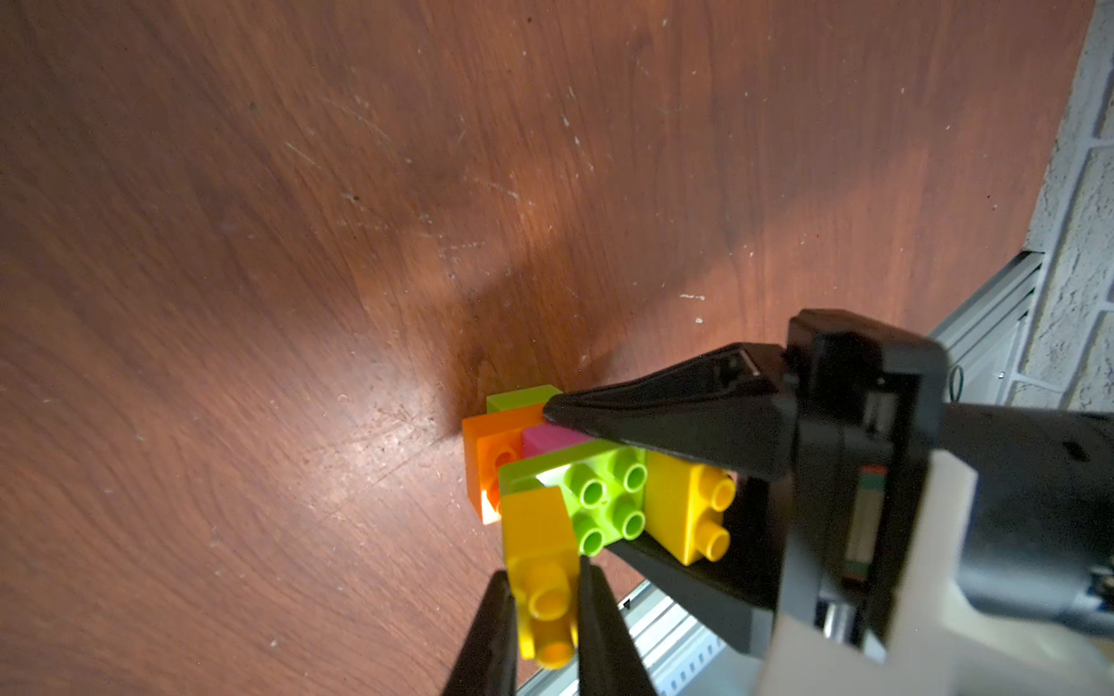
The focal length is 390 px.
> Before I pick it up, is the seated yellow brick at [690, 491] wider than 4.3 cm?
no
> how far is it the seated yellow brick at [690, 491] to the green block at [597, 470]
3.0 cm
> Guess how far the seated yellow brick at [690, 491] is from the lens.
12.3 cm
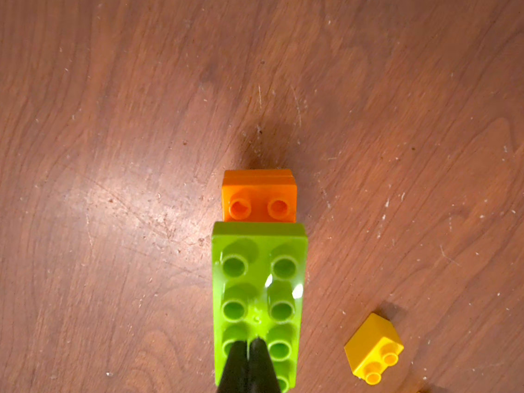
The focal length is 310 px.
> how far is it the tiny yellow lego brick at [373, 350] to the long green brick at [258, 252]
12.5 cm
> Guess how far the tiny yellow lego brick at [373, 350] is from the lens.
18.6 cm
